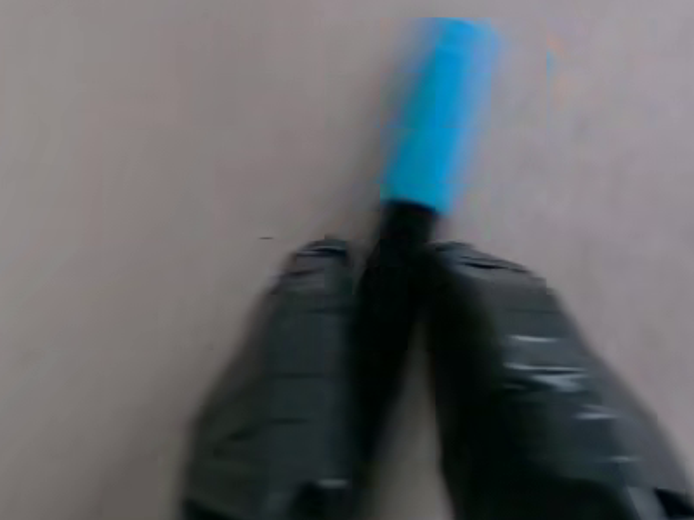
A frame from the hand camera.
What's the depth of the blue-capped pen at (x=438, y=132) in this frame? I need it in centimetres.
10.4 cm
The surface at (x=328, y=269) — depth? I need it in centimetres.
8.8 cm
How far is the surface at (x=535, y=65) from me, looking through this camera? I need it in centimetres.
10.9 cm
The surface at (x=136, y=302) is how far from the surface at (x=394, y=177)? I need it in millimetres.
43 mm
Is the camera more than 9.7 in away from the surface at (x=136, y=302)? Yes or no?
No
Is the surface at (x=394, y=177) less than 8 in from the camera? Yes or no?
Yes
